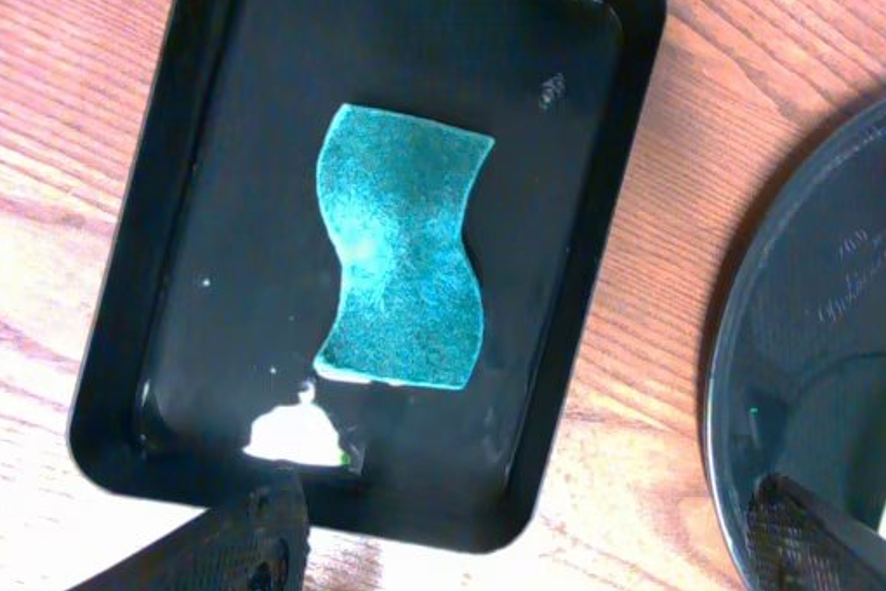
- Toward the rectangular black tray at (518,65): must the small tray at (846,369) shift left or right in the frame?
A) right
B) left
- B) left
- Across the image, toward the green sponge, which way does the small tray at (846,369) need to go? Left or right?
A) left
B) right
- A) left
- In the direction the gripper is pointing, would moving 0.09 m leave the fingertips short of the green sponge?
A) Yes
B) No
- A) Yes
